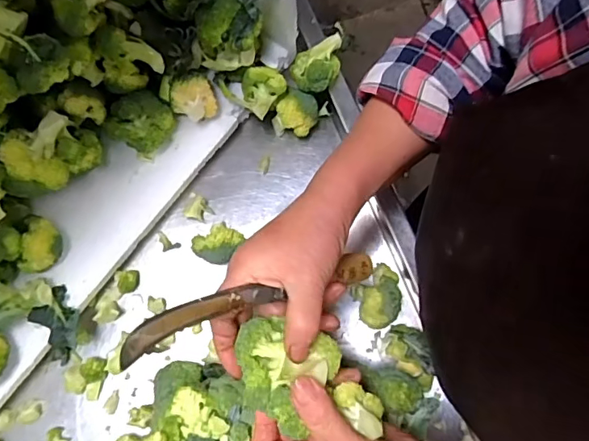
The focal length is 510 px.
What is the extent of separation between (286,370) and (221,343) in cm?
4.6

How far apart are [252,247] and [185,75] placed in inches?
9.32

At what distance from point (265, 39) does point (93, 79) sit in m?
0.18

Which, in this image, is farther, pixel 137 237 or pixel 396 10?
pixel 396 10

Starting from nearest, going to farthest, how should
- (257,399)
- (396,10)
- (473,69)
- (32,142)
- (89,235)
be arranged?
(257,399) < (473,69) < (32,142) < (89,235) < (396,10)

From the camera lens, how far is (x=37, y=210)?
1.629ft

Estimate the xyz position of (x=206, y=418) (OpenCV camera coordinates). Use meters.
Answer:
(-0.070, 0.157, 0.415)

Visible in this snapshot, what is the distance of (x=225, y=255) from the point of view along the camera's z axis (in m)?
0.52

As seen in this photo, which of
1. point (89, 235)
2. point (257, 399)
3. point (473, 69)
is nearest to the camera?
point (257, 399)

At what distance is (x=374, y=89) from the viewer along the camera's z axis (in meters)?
0.36

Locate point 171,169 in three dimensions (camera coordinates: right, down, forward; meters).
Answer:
(-0.128, -0.053, 0.520)

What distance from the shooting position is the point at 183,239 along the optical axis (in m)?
0.54

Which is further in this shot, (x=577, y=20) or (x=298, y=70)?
(x=298, y=70)

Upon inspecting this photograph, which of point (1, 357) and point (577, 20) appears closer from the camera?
point (577, 20)

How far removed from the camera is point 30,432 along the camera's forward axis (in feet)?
1.64

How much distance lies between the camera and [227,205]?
551 millimetres

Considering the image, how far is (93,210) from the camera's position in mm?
514

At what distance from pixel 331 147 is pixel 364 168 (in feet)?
0.70

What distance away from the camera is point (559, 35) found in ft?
0.80

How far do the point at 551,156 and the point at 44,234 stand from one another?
433 mm

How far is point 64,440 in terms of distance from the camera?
0.49 metres

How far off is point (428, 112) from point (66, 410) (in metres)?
0.44

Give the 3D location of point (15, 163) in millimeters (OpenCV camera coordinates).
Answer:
(-240, -50, 428)
